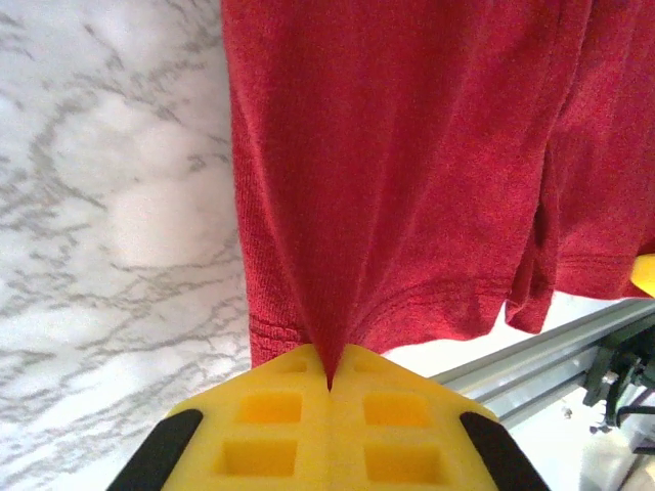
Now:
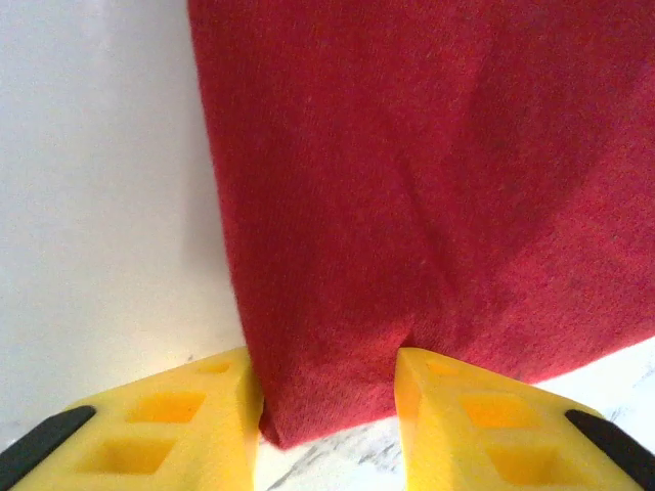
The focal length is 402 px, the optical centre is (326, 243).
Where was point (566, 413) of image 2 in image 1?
on the gripper
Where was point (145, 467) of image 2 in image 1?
on the gripper
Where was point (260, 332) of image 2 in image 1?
moved
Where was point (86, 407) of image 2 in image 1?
on the gripper
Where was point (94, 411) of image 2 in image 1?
on the gripper
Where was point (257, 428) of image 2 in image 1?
on the gripper
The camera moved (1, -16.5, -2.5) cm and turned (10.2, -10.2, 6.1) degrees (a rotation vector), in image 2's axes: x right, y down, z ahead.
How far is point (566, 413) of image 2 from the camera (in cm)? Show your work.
Same point in image 1: it moves with the camera, so can't triangulate
Estimated depth ≈ 6.4 cm
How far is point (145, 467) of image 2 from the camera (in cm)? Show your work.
Same point in image 1: it moves with the camera, so can't triangulate
Estimated depth ≈ 6.2 cm
